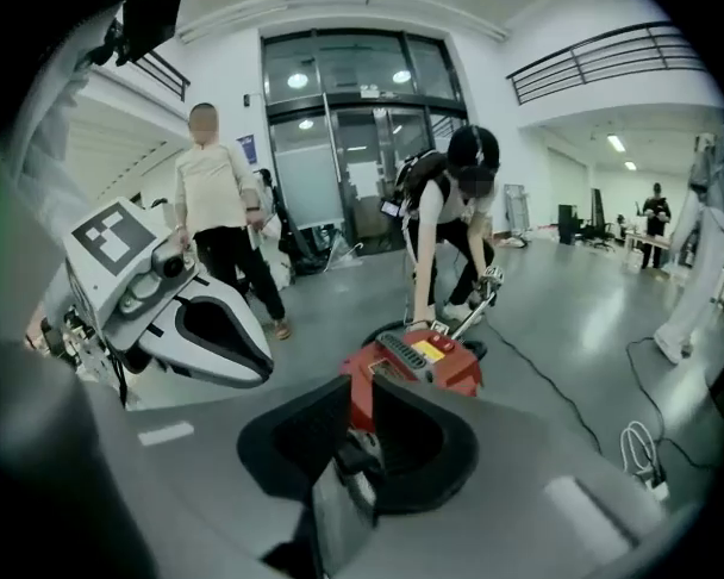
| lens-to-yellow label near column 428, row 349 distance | 0.34 metres |
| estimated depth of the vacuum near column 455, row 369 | 0.28 metres |
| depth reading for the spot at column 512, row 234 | 2.85 metres |
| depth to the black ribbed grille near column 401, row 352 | 0.29 metres |
